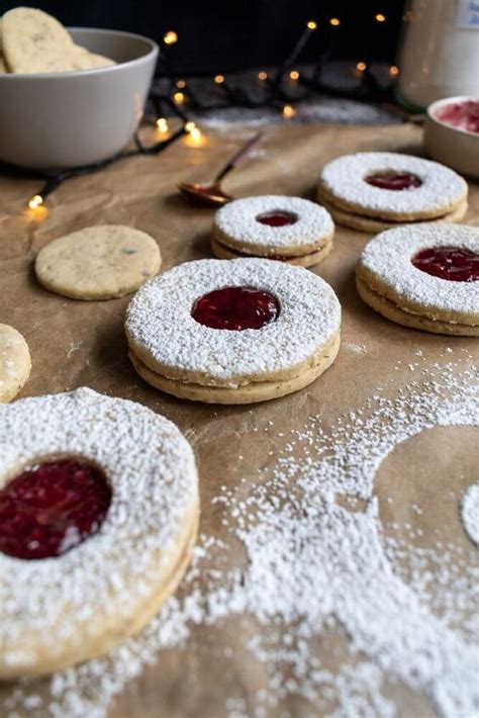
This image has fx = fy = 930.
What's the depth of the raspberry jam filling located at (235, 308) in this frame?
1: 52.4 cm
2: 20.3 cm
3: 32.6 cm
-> 3
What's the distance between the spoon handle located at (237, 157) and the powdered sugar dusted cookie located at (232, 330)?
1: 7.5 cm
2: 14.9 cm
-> 2
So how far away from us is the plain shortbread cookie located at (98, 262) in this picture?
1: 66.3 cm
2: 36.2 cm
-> 2
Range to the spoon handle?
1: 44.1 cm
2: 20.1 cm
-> 1
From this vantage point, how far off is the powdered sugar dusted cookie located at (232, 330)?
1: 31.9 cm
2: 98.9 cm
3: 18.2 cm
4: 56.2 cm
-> 1
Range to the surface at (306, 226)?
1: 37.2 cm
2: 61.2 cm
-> 1
